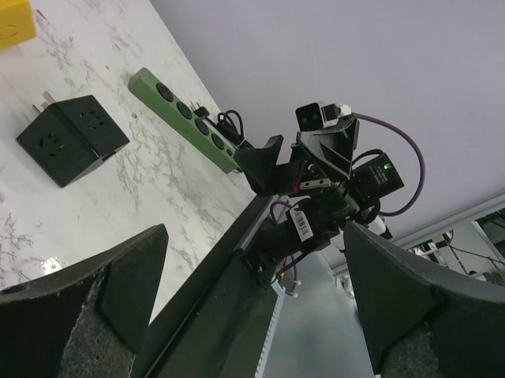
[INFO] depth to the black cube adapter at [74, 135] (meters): 0.269
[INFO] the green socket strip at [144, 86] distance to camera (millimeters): 476
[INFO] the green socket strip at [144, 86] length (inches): 9.7
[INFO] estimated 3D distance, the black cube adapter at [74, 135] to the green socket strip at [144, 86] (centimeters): 23.7
